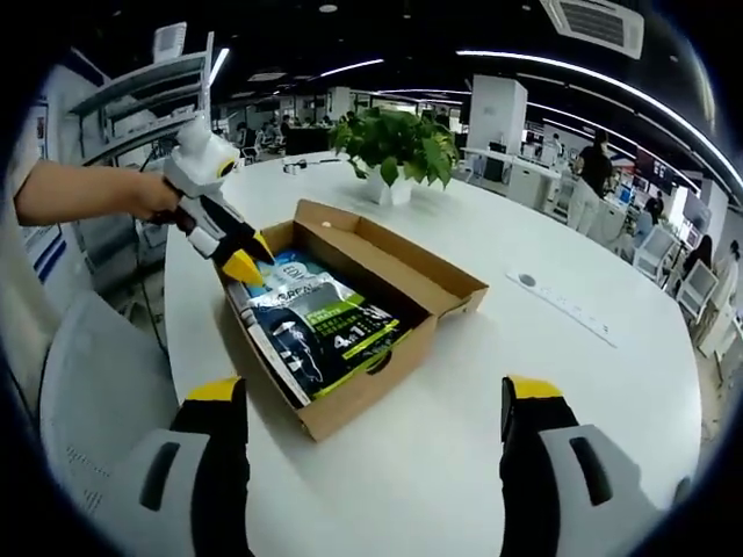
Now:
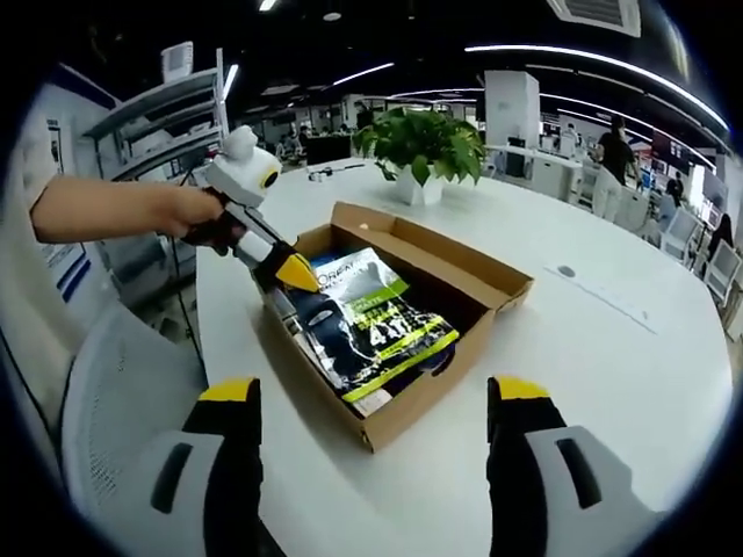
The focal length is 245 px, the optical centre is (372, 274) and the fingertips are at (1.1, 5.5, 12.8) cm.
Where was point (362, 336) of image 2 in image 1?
[315, 333]
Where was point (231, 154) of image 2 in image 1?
[186, 148]
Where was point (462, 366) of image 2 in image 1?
[405, 366]
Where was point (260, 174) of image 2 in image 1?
[214, 169]
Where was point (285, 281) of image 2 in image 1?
[231, 275]
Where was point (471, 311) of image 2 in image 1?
[418, 314]
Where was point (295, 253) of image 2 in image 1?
[240, 249]
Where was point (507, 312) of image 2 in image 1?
[456, 318]
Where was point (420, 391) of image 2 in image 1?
[360, 388]
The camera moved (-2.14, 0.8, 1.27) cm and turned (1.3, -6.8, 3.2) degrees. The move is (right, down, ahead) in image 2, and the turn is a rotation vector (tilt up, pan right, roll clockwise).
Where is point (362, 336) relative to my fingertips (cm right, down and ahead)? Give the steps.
Match in image 1: (315, 333)
Lens distortion: too large to triangulate
Estimated depth ~ 21.9 cm
Right of the camera ~ -0.9 cm
Down from the camera ~ 5.7 cm
Offset = (right, down, depth) - fingertips = (-0.9, 5.7, 21.9) - (1.1, 5.5, 12.8) = (-2.0, 0.2, 9.1) cm
Between the fingers? no
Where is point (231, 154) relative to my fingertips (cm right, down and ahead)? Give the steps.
Match in image 1: (186, 148)
Lens distortion: too large to triangulate
Estimated depth ~ 20.1 cm
Right of the camera ~ -14.6 cm
Down from the camera ~ -12.4 cm
Offset = (right, down, depth) - fingertips = (-14.6, -12.4, 20.1) - (1.1, 5.5, 12.8) = (-15.7, -17.9, 7.3) cm
Between the fingers? no
